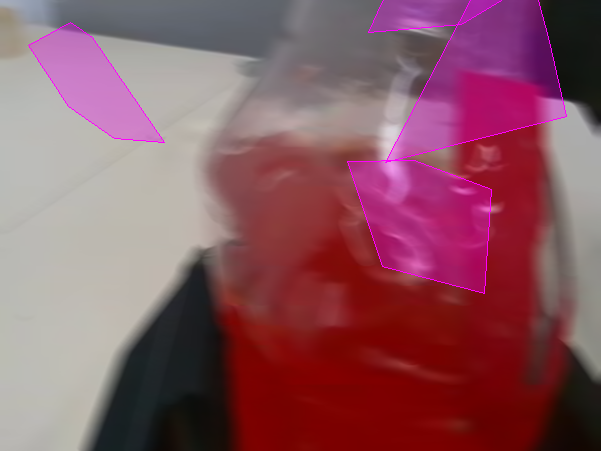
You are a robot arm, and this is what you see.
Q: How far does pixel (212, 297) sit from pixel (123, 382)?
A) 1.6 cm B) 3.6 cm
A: A
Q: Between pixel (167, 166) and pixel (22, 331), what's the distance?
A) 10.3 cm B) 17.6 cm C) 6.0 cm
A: B
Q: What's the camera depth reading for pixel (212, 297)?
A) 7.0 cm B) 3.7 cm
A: A
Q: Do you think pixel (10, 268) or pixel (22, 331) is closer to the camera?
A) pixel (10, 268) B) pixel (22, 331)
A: B
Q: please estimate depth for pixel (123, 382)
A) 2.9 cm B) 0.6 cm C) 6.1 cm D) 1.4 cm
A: C
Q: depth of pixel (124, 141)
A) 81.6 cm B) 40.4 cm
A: B
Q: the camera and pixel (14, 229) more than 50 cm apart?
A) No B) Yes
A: A
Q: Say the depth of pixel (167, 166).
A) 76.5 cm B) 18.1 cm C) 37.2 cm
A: C
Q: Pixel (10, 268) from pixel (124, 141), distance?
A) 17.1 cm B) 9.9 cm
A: A
